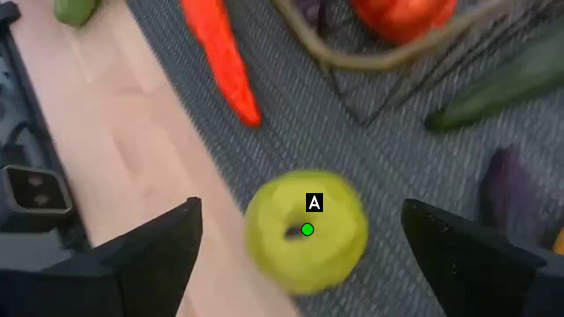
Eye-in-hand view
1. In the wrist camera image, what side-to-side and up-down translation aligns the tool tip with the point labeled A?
Centering the claw on the point labeled A means moving it 4 mm to the right and 28 mm down.
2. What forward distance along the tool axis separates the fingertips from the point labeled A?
Along where the gripper points, the separation between its tips and the point labeled A is 26 mm.
